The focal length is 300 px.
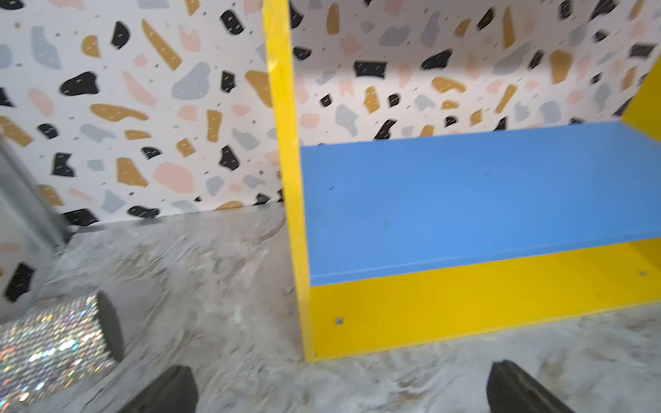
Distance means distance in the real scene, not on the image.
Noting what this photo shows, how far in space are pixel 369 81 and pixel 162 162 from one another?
0.339 meters

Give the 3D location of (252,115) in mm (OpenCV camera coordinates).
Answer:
(-116, -127, 463)

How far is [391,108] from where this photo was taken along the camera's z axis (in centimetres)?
49.2

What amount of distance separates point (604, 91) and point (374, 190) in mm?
537

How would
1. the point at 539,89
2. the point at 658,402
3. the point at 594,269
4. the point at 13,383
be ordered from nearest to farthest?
1. the point at 13,383
2. the point at 658,402
3. the point at 594,269
4. the point at 539,89

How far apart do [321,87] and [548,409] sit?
1.446ft

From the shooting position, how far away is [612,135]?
0.411 metres

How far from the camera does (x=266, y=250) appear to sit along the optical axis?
463 millimetres

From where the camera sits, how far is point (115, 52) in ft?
1.279

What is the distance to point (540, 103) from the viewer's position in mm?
534

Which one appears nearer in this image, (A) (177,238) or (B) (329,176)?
(B) (329,176)

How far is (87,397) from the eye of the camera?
1.067ft

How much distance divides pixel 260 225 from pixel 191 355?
0.201 metres

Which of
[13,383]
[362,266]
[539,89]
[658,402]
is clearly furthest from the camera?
[539,89]

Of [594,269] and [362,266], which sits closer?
[362,266]

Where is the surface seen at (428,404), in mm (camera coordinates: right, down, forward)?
(101, 190, 309)

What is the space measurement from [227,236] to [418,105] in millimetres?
365

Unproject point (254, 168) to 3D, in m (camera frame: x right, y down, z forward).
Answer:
(-0.127, -0.059, 0.517)

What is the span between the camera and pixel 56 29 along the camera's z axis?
0.367m

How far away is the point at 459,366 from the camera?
0.334 m

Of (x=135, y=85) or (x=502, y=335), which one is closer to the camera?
(x=502, y=335)

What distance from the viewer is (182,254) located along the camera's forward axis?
46.4cm

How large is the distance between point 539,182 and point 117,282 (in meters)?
0.551
